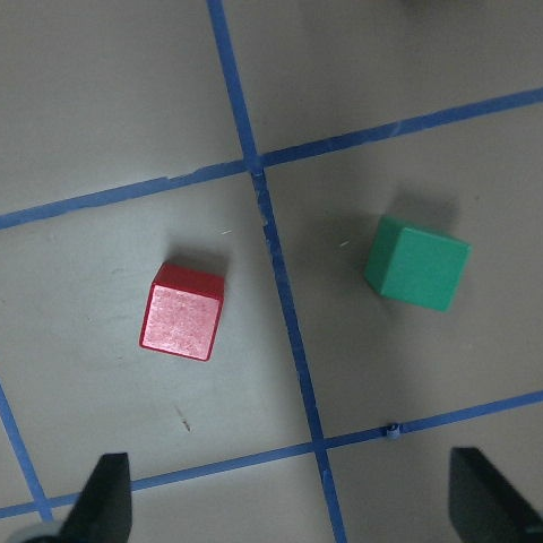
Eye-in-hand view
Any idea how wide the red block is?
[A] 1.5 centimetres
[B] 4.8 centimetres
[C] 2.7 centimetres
B
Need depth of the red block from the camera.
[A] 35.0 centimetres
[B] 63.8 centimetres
A
